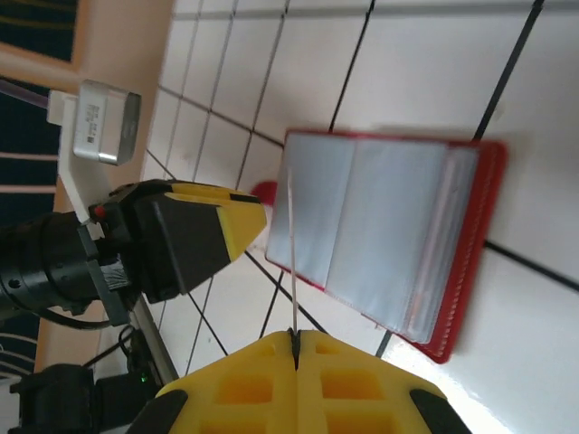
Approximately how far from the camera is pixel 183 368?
16.31 inches

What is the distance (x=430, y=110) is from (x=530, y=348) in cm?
12.0

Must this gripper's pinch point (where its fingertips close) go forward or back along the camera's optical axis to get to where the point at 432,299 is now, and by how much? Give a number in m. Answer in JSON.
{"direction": "forward", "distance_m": 0.076}

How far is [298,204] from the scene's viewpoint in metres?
0.264

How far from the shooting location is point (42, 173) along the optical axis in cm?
57.5

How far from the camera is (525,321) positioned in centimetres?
14.6

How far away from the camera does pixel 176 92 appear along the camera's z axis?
48.6 cm

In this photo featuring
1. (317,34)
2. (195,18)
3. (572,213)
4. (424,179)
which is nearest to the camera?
(572,213)

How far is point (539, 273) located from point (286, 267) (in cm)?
16.5

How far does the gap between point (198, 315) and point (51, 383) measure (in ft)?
0.620

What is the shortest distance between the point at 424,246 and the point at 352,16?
0.162 meters

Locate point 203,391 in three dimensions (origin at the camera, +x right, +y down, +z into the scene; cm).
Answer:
(-1.5, 3.0, 6.3)

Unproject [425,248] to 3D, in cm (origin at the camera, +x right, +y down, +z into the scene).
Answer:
(6.6, 1.3, 17.3)

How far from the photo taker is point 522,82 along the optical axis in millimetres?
153

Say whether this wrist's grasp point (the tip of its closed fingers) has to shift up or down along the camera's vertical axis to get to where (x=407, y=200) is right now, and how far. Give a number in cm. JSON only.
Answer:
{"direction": "up", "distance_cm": 4.5}

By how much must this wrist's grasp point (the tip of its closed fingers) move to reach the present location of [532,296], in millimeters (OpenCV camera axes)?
(97, -4, 52)

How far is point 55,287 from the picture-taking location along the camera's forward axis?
0.674 ft

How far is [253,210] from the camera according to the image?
0.227m

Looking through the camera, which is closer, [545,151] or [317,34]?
[545,151]

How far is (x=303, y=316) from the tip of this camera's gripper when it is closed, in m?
0.165

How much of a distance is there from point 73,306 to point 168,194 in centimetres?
9.2

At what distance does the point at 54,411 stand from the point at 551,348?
1.513 feet

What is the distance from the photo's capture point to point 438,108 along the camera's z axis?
0.600 feet

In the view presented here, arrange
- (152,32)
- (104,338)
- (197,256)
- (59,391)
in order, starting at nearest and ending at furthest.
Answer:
(197,256) < (59,391) < (152,32) < (104,338)

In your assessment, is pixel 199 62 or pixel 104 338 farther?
pixel 104 338

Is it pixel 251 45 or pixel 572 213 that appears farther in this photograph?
pixel 251 45

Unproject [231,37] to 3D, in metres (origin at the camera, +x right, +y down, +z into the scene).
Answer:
(-0.060, -0.190, 0.368)
